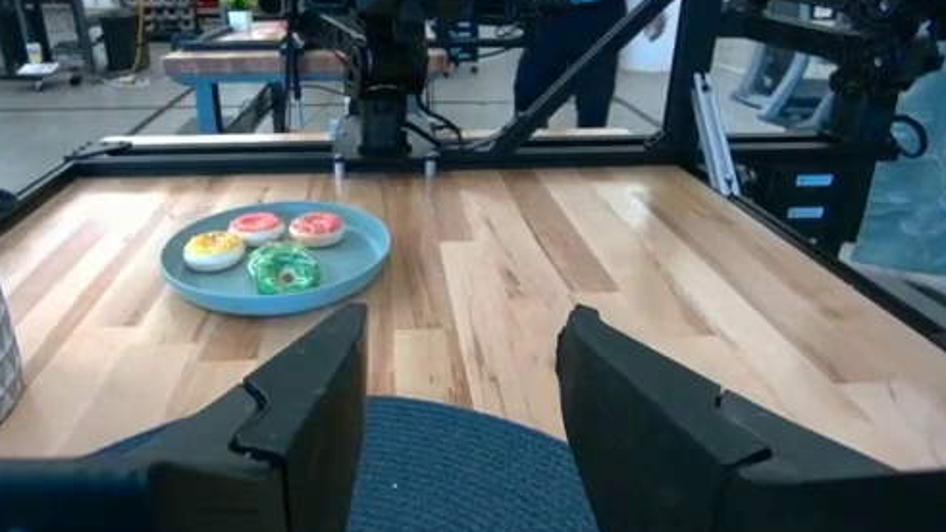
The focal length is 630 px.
The yellow mini donut located at (212, 251) - right of the hand or not? True or false?

False.

Please tell me the depth of the green mini donut located at (286, 272) as seen from the camera. [m] Leave out the unit.

0.489

Relative to my fingertips, how far to the side is the green mini donut located at (286, 272) (m)? Leave out the unit. Positive means right.

-0.114

Along the viewing direction, how far away is the yellow mini donut located at (212, 251) (m)? Leave out the unit.

0.521

